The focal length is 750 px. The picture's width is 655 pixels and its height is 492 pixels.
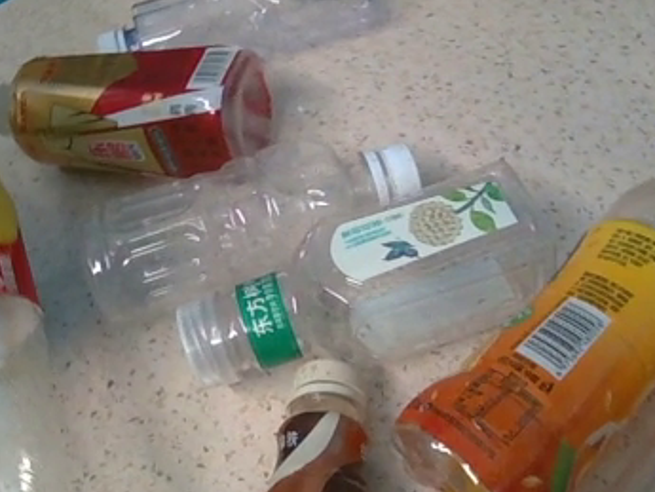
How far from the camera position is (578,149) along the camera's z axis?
0.398 meters

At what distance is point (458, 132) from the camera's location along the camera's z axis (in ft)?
1.385

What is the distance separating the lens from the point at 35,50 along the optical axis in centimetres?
55.3

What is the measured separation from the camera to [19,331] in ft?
0.959

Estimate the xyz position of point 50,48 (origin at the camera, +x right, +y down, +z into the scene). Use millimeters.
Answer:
(-206, -147, 550)

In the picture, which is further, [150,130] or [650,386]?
[150,130]

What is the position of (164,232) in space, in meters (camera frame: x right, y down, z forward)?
(-0.072, -0.006, 0.332)

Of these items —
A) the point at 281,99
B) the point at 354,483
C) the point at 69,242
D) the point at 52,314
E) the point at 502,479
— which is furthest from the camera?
the point at 281,99

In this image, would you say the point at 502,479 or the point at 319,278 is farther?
the point at 319,278

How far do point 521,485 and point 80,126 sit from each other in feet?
0.972

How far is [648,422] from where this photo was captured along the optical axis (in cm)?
30.2

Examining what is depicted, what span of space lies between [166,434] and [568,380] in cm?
18.1

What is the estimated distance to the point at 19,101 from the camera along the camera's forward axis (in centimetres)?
41.7

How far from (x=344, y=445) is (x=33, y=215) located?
0.848 feet

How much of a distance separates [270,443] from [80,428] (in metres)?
0.092

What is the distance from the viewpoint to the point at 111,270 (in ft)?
1.092

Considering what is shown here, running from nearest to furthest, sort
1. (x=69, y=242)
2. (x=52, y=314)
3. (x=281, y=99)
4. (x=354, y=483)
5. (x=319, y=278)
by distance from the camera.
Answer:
(x=354, y=483), (x=319, y=278), (x=52, y=314), (x=69, y=242), (x=281, y=99)

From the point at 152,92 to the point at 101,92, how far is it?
32 mm

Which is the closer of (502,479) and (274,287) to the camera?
(502,479)

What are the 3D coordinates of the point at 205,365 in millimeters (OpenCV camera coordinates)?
(-51, 50, 314)

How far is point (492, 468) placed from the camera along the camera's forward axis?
24.0cm

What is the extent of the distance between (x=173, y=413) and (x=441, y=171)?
18.8 cm

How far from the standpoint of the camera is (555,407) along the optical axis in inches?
9.89
